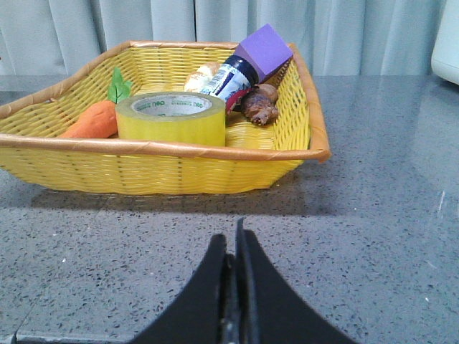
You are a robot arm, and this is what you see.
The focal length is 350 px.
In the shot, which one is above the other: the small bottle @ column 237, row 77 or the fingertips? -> the small bottle @ column 237, row 77
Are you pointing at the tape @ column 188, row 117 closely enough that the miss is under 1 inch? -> nope
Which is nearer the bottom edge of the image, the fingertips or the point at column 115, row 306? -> the point at column 115, row 306
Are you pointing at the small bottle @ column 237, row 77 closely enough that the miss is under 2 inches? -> yep
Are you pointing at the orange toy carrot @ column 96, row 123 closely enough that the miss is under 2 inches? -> nope
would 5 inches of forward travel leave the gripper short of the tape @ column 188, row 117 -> yep
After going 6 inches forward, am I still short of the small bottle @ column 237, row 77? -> yep
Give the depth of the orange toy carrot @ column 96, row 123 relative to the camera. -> 14.7 inches
